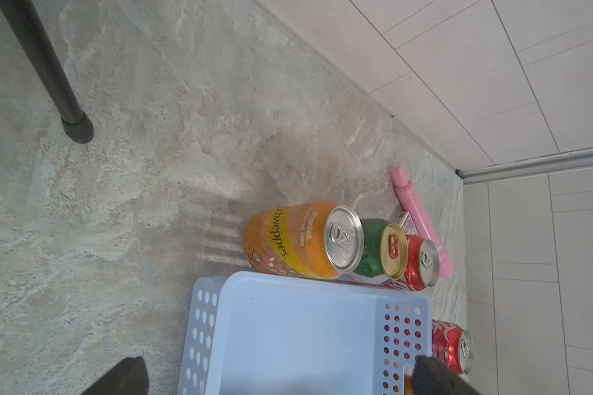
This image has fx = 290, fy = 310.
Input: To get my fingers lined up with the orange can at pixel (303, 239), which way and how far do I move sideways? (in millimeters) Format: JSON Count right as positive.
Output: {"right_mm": 18}
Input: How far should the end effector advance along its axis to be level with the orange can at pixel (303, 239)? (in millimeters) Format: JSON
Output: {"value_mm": 135}
